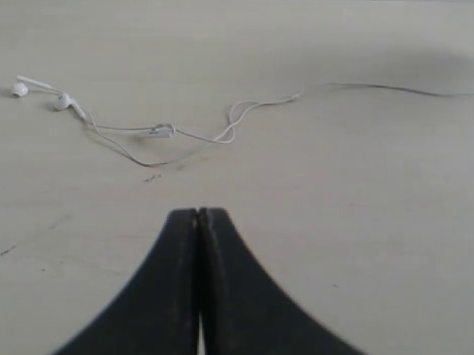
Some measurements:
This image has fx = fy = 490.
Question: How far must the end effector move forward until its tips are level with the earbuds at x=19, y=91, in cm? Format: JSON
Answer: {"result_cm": 34.1}

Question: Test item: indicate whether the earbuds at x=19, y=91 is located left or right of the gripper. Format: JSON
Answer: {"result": "left"}

